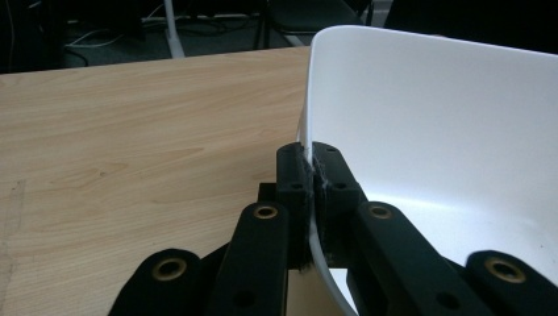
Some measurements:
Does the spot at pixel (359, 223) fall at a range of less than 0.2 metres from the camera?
Yes.
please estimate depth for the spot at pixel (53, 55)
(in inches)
Roughly 55.2 inches.
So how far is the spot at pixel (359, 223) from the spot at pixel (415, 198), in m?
Roughly 0.213 metres.
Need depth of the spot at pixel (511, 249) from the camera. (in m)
Roughly 0.233 metres.
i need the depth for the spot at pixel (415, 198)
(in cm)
Roughly 25.8 centimetres.
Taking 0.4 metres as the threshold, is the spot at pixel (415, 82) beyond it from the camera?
No.
